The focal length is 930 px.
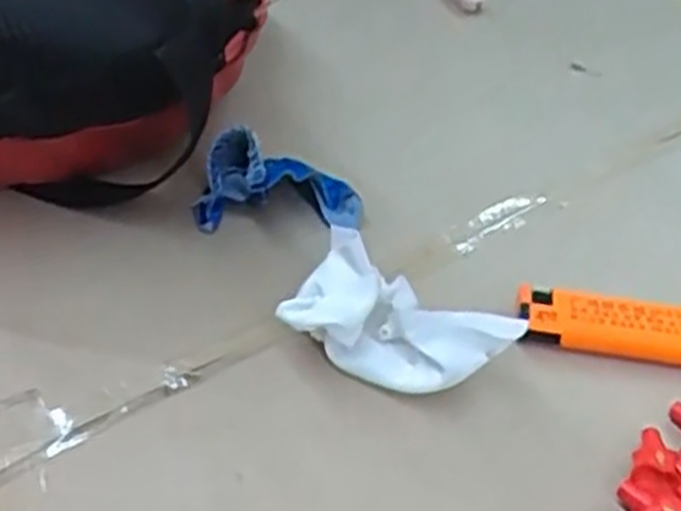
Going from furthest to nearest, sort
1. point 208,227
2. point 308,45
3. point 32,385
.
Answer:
1. point 308,45
2. point 208,227
3. point 32,385

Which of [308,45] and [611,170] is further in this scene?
[308,45]

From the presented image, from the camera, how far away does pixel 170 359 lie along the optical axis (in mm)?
351

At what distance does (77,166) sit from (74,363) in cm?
10.2

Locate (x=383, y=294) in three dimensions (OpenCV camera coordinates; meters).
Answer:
(0.016, 0.014, 0.338)

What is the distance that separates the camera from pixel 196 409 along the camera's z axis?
0.338 metres

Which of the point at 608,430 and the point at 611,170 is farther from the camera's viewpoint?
the point at 611,170

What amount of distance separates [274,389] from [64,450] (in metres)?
0.076

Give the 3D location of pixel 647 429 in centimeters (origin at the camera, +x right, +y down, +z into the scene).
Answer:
(10.8, 6.1, 32.7)

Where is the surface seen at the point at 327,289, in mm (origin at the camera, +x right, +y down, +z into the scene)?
(-5, 13, 340)

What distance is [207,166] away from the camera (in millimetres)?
408

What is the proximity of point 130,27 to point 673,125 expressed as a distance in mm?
275

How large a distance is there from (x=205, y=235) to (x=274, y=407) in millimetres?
101

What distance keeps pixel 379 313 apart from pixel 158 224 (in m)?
0.122

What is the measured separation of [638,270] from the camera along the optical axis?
15.63 inches

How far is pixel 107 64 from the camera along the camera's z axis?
1.135ft

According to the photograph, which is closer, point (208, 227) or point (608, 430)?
point (608, 430)

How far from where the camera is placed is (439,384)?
1.077 ft

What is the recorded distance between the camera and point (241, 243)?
399 millimetres

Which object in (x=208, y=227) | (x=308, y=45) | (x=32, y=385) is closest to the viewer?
(x=32, y=385)

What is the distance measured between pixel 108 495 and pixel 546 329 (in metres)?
0.169

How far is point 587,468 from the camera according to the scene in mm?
318

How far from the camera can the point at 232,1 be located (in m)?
0.383
